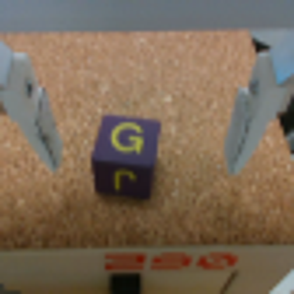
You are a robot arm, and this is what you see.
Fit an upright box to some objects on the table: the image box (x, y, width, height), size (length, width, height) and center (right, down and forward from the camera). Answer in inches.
purple letter cube: [91, 116, 70, 84]; [1.4, 1.2, 1.6]; [-0.5, 0.3, 8.7] in

